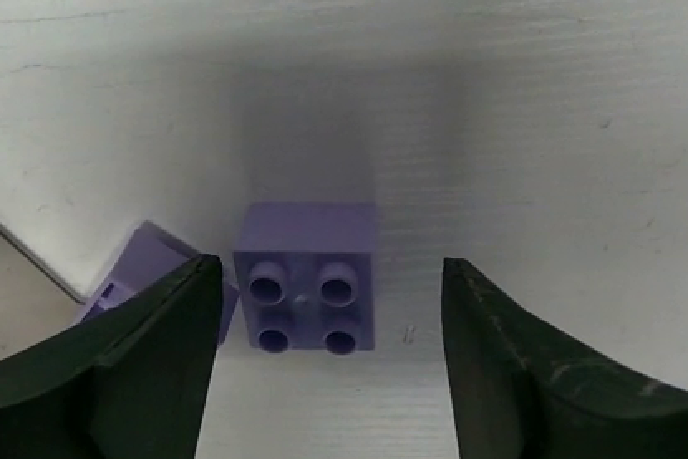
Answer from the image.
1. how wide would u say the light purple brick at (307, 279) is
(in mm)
Just about 31 millimeters.
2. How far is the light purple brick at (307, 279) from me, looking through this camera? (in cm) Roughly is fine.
It's about 15 centimeters away.
